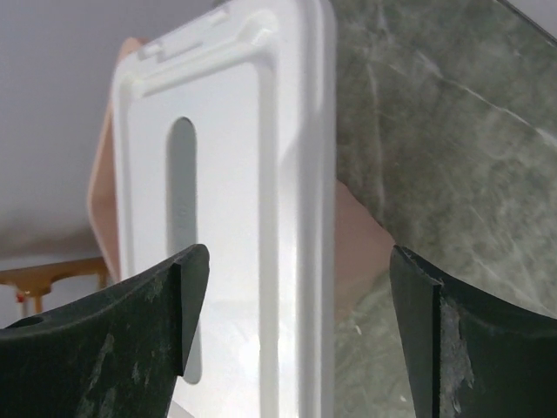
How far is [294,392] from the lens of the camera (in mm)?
177

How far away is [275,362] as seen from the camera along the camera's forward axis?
187 millimetres

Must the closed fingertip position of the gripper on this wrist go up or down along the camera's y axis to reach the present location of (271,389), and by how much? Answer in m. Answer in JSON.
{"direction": "down", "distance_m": 0.073}

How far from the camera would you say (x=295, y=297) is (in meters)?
0.176

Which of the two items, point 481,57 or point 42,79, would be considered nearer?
point 481,57

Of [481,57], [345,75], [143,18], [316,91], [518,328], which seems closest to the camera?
[518,328]

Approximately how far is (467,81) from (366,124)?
91mm

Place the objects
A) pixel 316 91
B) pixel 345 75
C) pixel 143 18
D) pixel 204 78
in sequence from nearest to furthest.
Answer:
pixel 316 91
pixel 204 78
pixel 345 75
pixel 143 18

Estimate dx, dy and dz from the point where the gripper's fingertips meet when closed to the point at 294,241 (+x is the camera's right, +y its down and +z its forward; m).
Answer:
(0.000, -0.003, 0.025)

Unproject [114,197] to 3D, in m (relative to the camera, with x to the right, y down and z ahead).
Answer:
(-0.179, -0.013, 0.432)

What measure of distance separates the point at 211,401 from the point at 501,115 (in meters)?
0.263

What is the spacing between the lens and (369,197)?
328mm

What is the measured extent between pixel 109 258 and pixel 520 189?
1.232 feet

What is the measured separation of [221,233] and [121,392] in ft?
0.441

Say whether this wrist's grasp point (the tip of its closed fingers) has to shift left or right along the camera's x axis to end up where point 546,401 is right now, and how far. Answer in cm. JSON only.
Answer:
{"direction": "right", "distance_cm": 3.1}

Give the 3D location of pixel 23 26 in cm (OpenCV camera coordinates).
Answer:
(-26.9, -19.4, 42.2)

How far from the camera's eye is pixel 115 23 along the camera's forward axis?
1.504ft

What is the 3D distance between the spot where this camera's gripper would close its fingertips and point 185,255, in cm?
4.3

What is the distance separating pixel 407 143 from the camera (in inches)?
11.72

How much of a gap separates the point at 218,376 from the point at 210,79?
17.2cm

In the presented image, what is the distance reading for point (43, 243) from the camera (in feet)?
2.353

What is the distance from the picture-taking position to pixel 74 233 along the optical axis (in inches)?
28.98

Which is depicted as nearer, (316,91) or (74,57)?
(316,91)

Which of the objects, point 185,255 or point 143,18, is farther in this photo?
point 143,18

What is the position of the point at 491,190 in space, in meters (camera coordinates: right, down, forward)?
(0.149, -0.013, 0.251)

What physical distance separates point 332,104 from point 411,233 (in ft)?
0.544

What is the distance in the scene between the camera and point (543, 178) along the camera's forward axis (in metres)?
0.227
